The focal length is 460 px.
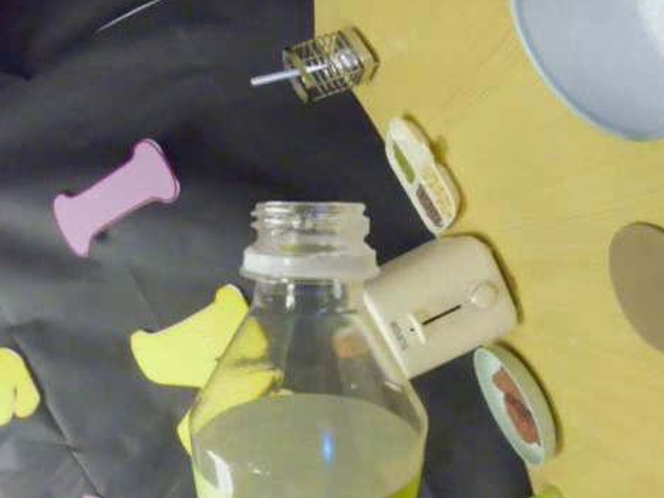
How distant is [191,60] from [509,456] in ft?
3.642

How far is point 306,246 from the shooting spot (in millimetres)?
104

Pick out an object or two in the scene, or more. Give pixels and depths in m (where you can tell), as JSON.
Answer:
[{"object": "round brown coaster", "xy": [663, 289], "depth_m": 0.279}, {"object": "pale blue-white cup", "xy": [614, 40]}, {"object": "cream-coloured small appliance", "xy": [444, 303], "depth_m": 0.497}, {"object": "oval compartment dish", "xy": [421, 175]}, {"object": "clear plastic juice bottle", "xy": [306, 453]}]

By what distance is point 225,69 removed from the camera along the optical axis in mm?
852

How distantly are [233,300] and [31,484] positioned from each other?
2.520 ft

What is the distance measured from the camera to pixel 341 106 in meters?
0.840

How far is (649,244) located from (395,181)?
57.1cm

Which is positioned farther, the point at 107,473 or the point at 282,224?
the point at 107,473

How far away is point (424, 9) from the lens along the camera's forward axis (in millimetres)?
423

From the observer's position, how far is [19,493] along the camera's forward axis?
797mm

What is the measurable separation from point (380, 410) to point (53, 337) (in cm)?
95.8

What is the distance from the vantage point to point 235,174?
2.759ft

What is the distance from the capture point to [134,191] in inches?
33.37

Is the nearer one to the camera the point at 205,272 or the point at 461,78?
the point at 461,78

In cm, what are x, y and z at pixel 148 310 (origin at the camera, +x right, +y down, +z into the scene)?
(-35.5, 12.8, 83.3)

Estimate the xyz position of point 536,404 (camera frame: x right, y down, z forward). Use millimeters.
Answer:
(269, 217, 517)

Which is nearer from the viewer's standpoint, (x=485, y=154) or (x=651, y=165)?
(x=651, y=165)

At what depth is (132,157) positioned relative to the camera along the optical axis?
850 mm
